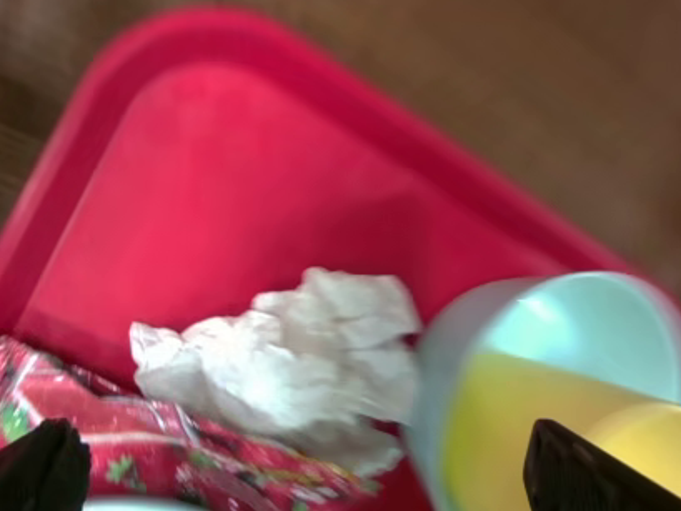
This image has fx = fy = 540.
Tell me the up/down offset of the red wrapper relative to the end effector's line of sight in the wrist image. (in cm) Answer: down 6.7
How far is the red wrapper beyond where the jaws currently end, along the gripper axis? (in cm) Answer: 6.2
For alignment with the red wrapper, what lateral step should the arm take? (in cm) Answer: left 4.6
